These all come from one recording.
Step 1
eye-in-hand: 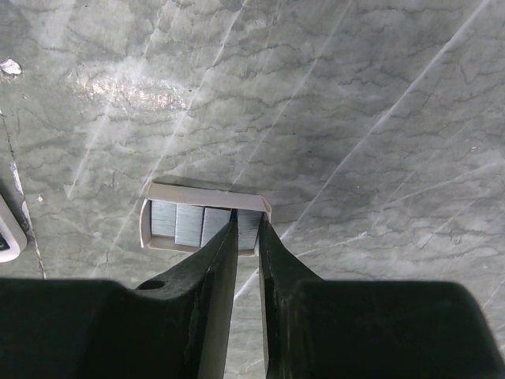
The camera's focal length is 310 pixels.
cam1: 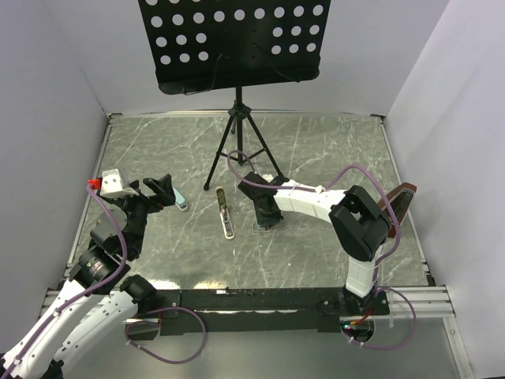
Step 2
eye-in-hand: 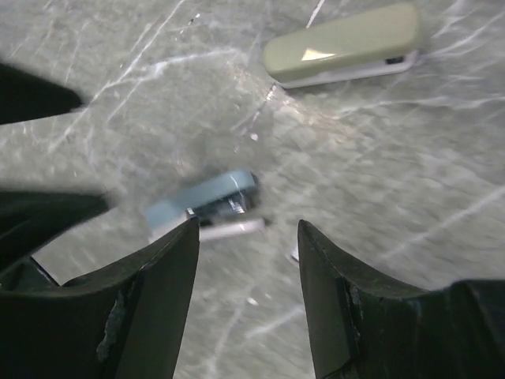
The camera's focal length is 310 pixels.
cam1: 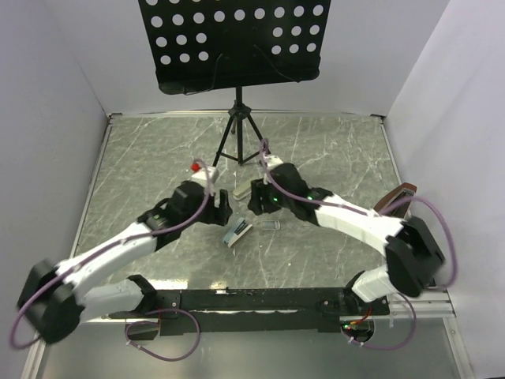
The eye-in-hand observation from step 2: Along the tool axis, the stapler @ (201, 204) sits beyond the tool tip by 71 millimeters.
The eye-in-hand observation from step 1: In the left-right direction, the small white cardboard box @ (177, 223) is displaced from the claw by 34 millimeters left.
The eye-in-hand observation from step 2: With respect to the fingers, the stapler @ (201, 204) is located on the left.
